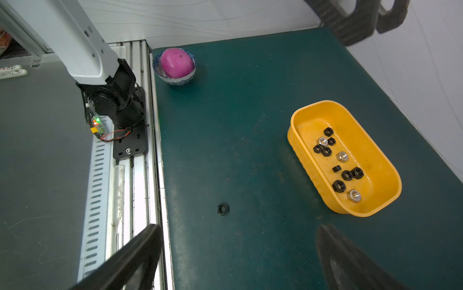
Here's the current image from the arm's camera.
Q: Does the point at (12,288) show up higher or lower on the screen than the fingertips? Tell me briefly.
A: The point at (12,288) is lower in the image.
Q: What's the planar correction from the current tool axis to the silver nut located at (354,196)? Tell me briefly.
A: Go 27.7 cm to the right and 19.4 cm down.
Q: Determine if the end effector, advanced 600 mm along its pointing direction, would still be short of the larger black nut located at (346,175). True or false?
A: False.
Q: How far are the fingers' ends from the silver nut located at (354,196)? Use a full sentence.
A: From the fingertips, the distance to the silver nut located at (354,196) comes to 40.9 cm.
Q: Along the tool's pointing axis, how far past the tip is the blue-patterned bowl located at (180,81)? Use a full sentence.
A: For the fingertips to be even with the blue-patterned bowl located at (180,81), the arm must advance 39.8 cm.
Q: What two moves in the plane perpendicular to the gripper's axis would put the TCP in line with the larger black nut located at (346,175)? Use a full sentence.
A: It's 26.6 cm to the right and 16.0 cm down in the gripper's frame.
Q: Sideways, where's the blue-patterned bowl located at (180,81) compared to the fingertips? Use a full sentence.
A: Laterally, the blue-patterned bowl located at (180,81) lies away from the gripper tips by 15.5 cm to the left.
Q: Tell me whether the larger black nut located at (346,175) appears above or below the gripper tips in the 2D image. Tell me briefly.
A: The larger black nut located at (346,175) appears above the gripper tips in the 2D image.
